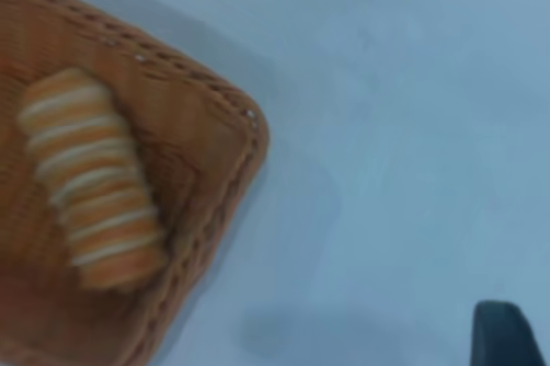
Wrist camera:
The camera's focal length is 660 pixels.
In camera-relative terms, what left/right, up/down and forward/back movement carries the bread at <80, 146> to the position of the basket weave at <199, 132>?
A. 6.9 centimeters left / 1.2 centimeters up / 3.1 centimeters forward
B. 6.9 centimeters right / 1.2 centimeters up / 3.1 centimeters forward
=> B. 6.9 centimeters right / 1.2 centimeters up / 3.1 centimeters forward
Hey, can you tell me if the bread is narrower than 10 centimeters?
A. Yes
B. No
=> A. Yes
